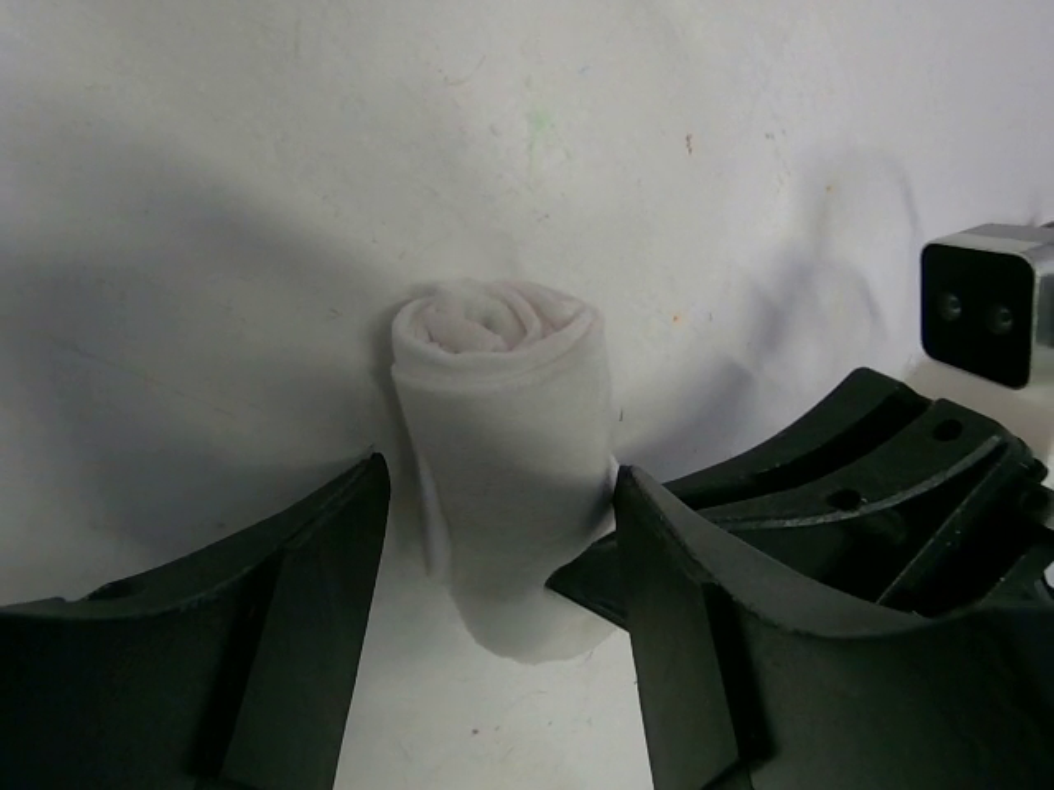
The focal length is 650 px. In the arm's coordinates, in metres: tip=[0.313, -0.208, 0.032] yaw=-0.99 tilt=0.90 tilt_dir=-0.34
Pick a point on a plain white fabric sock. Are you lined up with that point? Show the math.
Plain white fabric sock: at (503, 382)
Spot straight below the gripper: (499, 475)
Gap right in the image ~ -0.005 m
Gap up in the image ~ 0.026 m
Image right, in the arm's axes = (cos(yaw), sin(yaw)) = (cos(-0.99), sin(-0.99)) = (0.549, -0.836)
Image up, in the arm's axes = (-sin(yaw), cos(yaw)) = (0.836, 0.549)
Move = gap right * image right + gap up * image up = -0.005 * (0.549, -0.836) + 0.026 * (0.836, 0.549) = (0.019, 0.018) m
New position = tip + move = (0.313, -0.208) + (0.019, 0.018) = (0.332, -0.190) m
Length of the move = sqrt(0.019**2 + 0.018**2) = 0.026 m
Lined up (within 0.02 m)? 0.026 >= 0.02, so no
